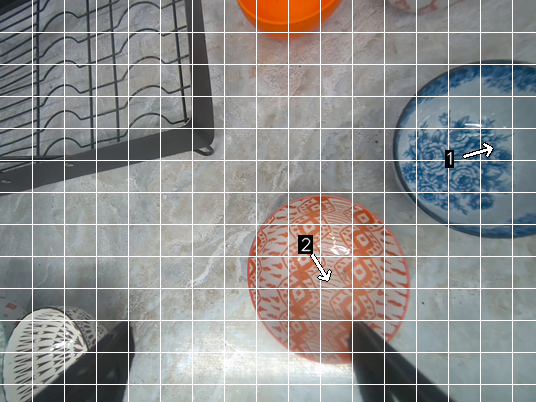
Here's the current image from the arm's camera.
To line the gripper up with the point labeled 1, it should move 212mm right and 41mm up.
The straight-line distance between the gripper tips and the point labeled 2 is 148mm.
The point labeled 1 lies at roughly 191mm from the camera.
